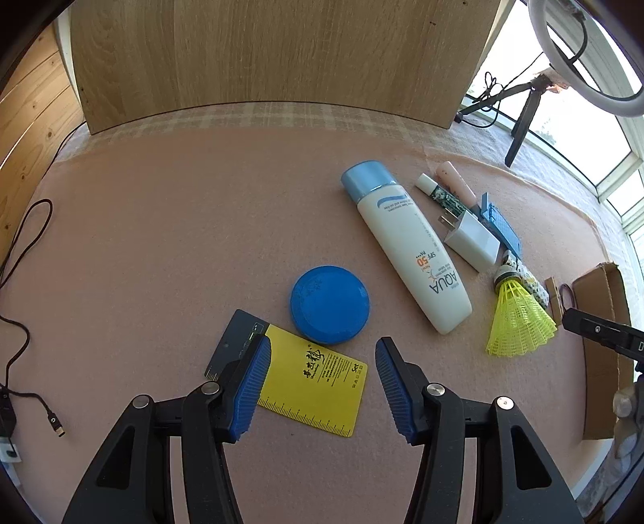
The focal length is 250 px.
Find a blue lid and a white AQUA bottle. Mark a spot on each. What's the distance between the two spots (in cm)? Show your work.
Blue lid: at (329, 301), depth ≈ 15.1 cm
White AQUA bottle: at (414, 250), depth ≈ 16.0 cm
Offset across the image ≈ 6.7 cm
Depth offset = 16.0 - 15.1 = 0.9 cm
Distance = sqrt(offset across the image^2 + depth offset^2) = sqrt(6.7^2 + 0.9^2) = 6.8 cm
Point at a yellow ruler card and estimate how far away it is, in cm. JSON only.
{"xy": [314, 384], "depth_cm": 14.1}
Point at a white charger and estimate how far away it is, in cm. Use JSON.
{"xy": [470, 239], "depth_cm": 17.9}
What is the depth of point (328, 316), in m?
0.15
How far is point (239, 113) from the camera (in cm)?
23.3
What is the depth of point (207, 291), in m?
0.15
